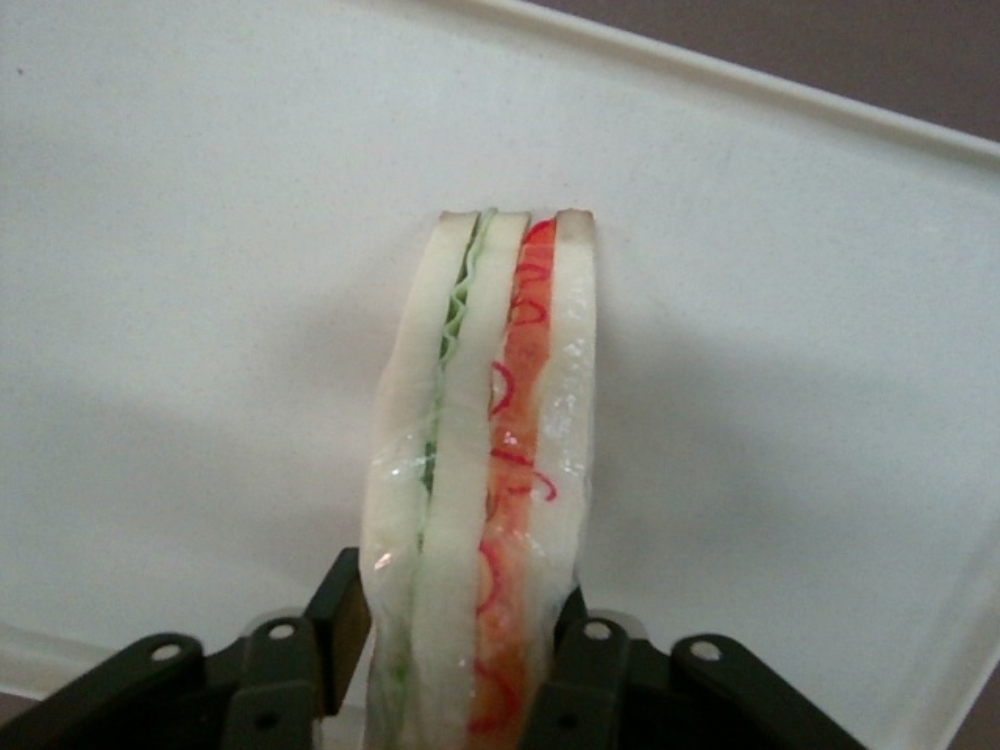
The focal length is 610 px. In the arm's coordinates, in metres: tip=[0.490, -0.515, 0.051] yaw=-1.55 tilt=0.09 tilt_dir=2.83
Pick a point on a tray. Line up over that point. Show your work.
Tray: at (230, 172)
Going straight down, the gripper lands at: (459, 577)
Gap right in the picture ≈ -0.071 m
Gap up in the picture ≈ 0.108 m
Picture right, in the arm's axes = (cos(yaw), sin(yaw)) = (cos(-1.55), sin(-1.55)) = (0.021, -1.000)
Picture up, in the arm's axes = (-sin(yaw), cos(yaw)) = (1.000, 0.021)
Move = gap right × picture right + gap up × picture up = -0.071 × (0.021, -1.000) + 0.108 × (1.000, 0.021) = (0.107, 0.073) m
Target = tip + move = (0.490, -0.515) + (0.107, 0.073) = (0.597, -0.442) m
Length of the move = √(0.107² + 0.073²) = 0.130 m
Lined up before moving (within 0.02 m)? 0.130 ≥ 0.02, so no
